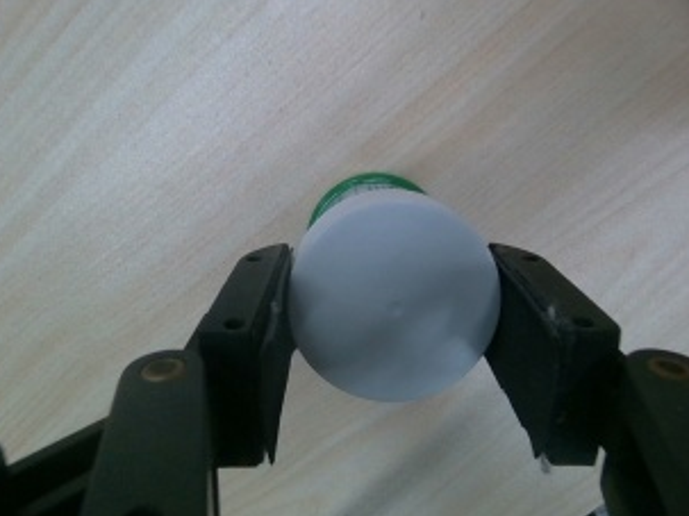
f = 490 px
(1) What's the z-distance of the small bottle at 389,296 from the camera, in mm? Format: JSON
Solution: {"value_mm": 88}
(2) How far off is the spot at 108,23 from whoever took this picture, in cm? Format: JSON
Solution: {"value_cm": 12.5}
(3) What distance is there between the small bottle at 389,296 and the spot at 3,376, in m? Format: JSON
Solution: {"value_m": 0.134}
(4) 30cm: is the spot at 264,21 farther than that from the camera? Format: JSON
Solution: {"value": false}
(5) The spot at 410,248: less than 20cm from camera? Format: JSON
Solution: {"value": true}
